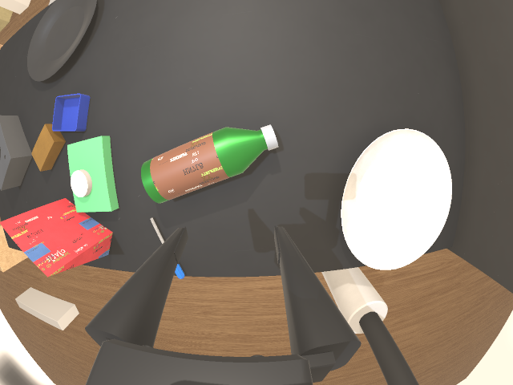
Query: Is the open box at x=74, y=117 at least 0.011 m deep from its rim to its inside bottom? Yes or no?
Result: Yes
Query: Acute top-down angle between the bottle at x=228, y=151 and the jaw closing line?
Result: 18°
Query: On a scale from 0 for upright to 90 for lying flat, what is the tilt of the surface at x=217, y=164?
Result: 73°
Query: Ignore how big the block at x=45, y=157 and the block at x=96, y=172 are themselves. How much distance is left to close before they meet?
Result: 0.031 m
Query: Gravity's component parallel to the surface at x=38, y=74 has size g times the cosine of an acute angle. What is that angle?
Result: 63°
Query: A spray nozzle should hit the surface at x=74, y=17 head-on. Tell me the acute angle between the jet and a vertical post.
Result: 0°
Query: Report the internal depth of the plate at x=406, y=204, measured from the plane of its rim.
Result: 0.023 m
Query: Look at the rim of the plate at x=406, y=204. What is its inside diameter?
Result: 0.226 m
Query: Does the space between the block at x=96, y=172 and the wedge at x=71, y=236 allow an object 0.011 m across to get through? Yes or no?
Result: No
